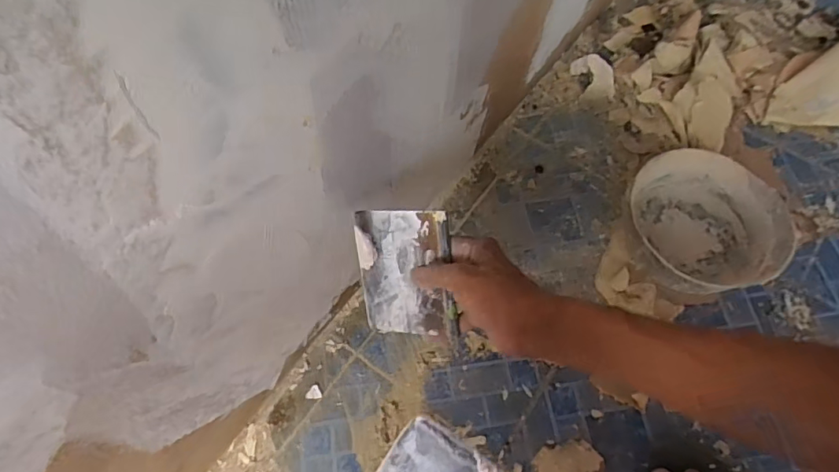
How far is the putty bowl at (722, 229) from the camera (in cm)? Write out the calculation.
Edge pixels: (631, 219), (792, 219)
Actual size ~ 20.3 cm
Size in pixels = 792 - 631 = 161 px
Focal length ~ 510 px
Distance = focal length * actual size / size in pixels = 510 * 20.3 / 161 = 64.3 cm
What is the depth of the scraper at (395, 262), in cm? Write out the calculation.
Edge pixels: (406, 210), (406, 333)
Actual size ~ 11.0 cm
Size in pixels = 333 - 210 = 123 px
Distance = focal length * actual size / size in pixels = 510 * 11.0 / 123 = 45.6 cm
